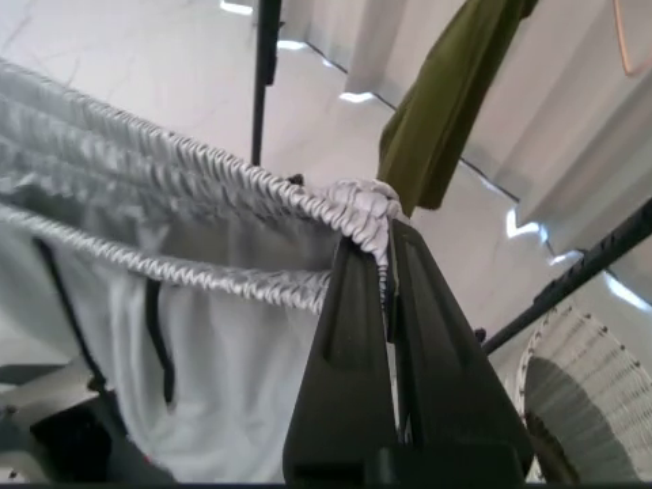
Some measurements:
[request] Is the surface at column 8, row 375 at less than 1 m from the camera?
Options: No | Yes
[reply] Yes
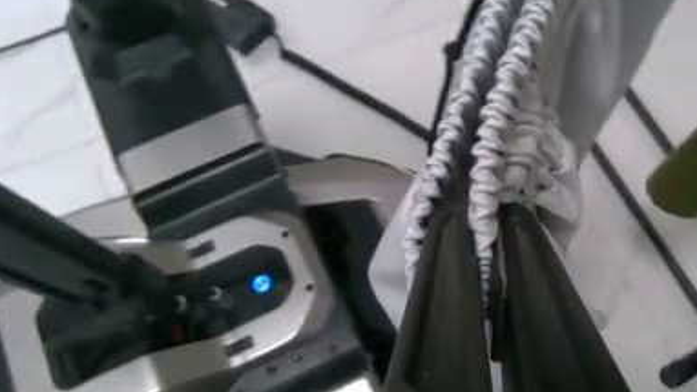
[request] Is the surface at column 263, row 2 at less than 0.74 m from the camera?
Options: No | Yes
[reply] No
